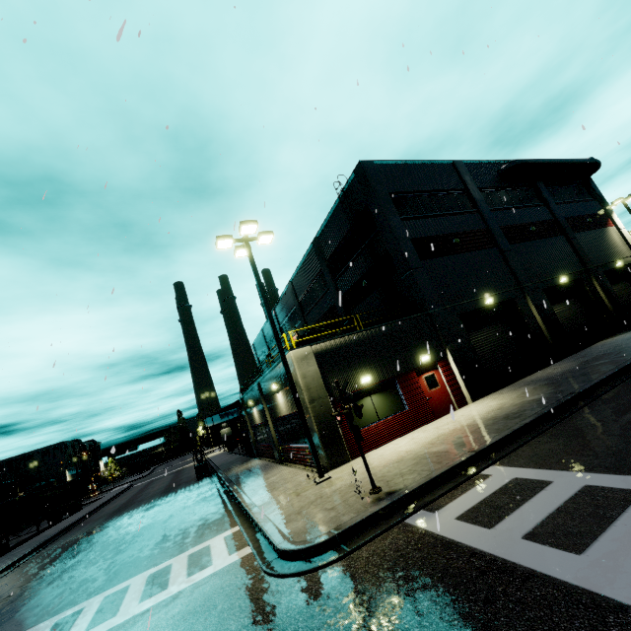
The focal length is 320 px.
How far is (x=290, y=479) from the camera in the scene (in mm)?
13055

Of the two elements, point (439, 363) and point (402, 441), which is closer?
point (402, 441)

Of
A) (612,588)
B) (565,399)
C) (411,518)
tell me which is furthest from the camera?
(565,399)

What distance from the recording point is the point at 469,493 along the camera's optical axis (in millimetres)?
6789

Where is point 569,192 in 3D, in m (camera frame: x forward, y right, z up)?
(27.27, 21.94, 10.61)

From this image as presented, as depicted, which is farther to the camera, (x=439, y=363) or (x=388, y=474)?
(x=439, y=363)

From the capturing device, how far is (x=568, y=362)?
56.0 ft

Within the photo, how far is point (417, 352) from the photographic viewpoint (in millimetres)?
15609

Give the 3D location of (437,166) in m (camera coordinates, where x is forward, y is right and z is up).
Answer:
(21.83, 8.42, 10.33)

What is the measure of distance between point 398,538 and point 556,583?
2.80 meters

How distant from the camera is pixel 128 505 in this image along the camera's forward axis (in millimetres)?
26875

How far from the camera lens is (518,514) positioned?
17.7ft

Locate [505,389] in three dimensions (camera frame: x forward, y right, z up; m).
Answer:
(15.70, 9.44, -3.70)

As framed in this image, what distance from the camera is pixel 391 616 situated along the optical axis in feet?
13.6

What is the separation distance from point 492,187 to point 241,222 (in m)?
20.1

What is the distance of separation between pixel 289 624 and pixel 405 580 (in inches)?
73.2

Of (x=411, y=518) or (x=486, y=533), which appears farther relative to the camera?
(x=411, y=518)

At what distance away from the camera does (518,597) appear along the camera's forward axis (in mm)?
3736

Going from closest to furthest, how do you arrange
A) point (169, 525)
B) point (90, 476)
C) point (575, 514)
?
point (575, 514) → point (169, 525) → point (90, 476)

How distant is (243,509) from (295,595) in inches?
291

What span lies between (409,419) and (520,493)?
8.20 metres

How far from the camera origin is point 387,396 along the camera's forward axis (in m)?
14.3

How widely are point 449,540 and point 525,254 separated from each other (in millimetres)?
21820
